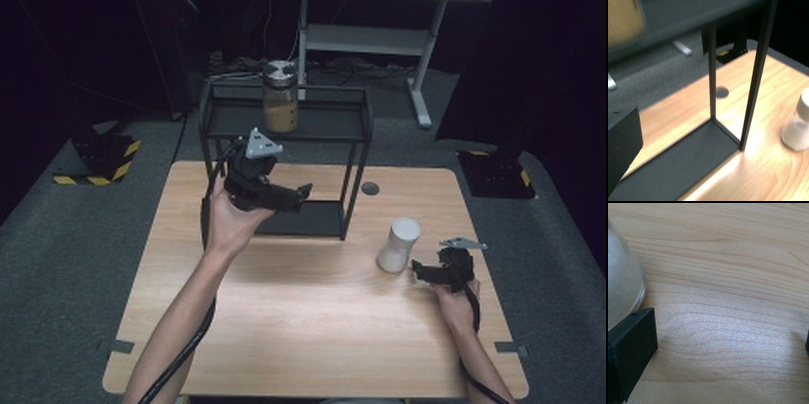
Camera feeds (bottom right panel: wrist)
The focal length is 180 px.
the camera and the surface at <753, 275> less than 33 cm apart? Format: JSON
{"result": true}

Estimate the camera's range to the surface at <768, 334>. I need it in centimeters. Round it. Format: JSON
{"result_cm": 14}

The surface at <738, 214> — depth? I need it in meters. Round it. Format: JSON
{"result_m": 0.21}

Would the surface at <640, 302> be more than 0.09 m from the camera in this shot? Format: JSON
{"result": true}

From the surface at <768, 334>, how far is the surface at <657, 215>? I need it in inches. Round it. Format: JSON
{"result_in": 7}

